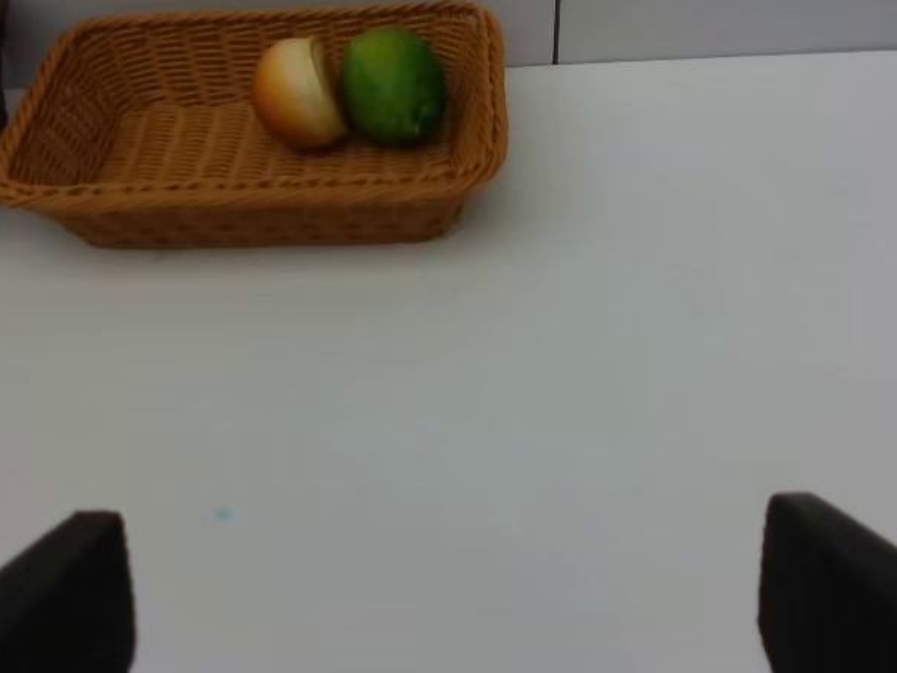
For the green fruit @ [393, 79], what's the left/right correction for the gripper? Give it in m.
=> That's 0.014 metres left.
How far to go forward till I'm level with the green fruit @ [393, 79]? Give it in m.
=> That'd be 0.436 metres.
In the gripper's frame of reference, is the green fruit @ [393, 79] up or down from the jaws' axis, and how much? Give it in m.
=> That's 0.001 metres up, gripper frame.
